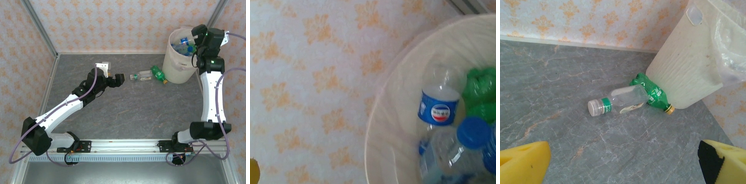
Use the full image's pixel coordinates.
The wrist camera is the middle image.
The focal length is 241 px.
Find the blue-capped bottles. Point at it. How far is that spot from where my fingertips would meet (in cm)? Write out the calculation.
Where the fingertips would meet: at (381, 171), depth ~ 9.3 cm
Blue-capped bottles: at (470, 138), depth ~ 24.5 cm
Forward = object depth - fingertip depth = 24.5 - 9.3 = 15.2 cm
Right of the fingertips ~ 9.2 cm
Down from the fingertips ~ 2.4 cm
Distance = sqrt(forward**2 + right**2 + down**2) = sqrt(15.2**2 + 9.2**2 + 2.4**2) = 17.9 cm
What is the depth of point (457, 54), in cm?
36.3
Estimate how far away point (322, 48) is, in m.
0.432
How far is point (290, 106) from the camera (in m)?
0.446
